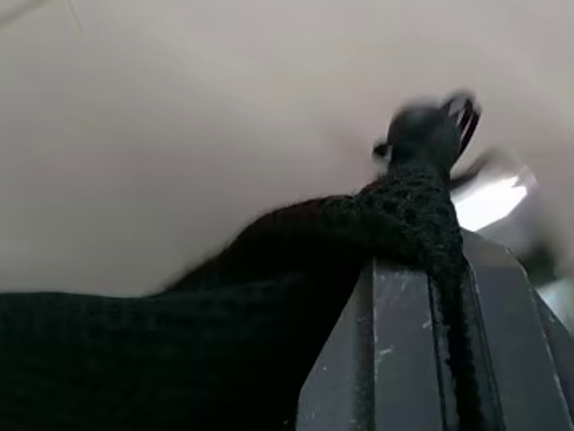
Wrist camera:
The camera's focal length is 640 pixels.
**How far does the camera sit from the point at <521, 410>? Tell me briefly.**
The camera is separated from the point at <521, 410> by 5.9 cm.

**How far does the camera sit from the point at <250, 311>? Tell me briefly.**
The camera is separated from the point at <250, 311> by 9.2 cm.

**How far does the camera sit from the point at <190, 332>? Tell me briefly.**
The camera is separated from the point at <190, 332> by 9.7 cm.

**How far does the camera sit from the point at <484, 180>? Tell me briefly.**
The camera is separated from the point at <484, 180> by 13.9 cm.

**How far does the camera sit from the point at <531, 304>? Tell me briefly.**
The camera is separated from the point at <531, 304> by 6.8 cm.

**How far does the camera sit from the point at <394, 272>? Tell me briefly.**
The camera is separated from the point at <394, 272> by 7.5 cm.

